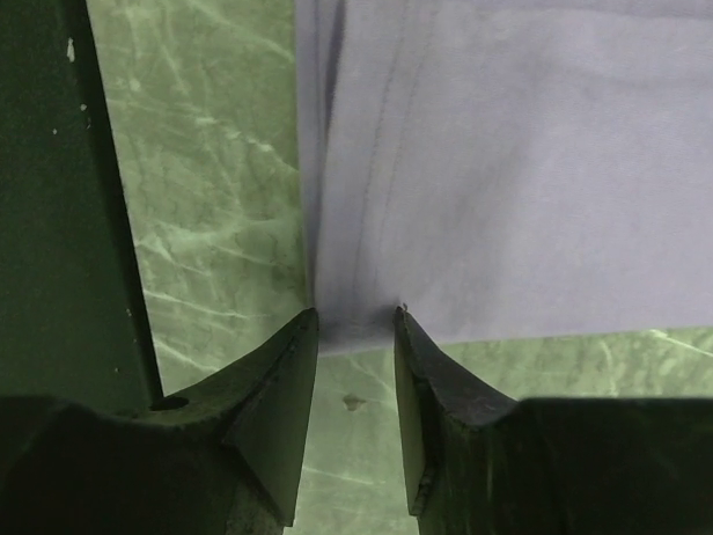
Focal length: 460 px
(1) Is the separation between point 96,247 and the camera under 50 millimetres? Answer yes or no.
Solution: no
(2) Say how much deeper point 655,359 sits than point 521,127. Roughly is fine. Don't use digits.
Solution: fifty-seven millimetres
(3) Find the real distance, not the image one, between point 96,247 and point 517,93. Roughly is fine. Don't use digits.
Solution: one hundred twenty-eight millimetres
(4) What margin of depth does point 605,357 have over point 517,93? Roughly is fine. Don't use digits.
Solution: fifty-nine millimetres
